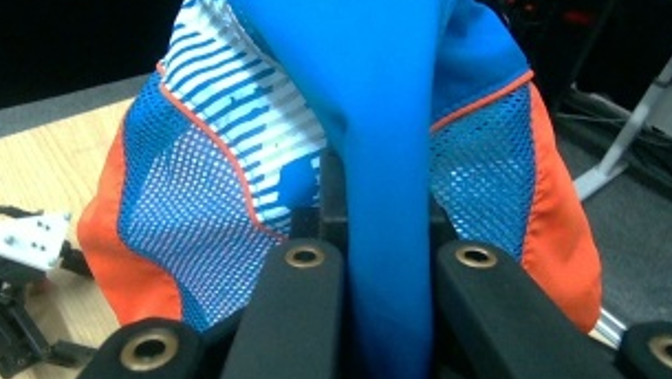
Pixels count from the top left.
From the lens, the cap at (377, 62) is about 8.7 cm away.
The camera sees the spot at pixel (71, 16) at a depth of 144.7 cm.
From where the picture was taken, the spot at pixel (668, 82) is about 147.1 cm away.
The z-distance from the camera to the spot at pixel (62, 106) is 156.8 cm.
The camera sees the spot at pixel (186, 272) at a depth of 12.2 cm.
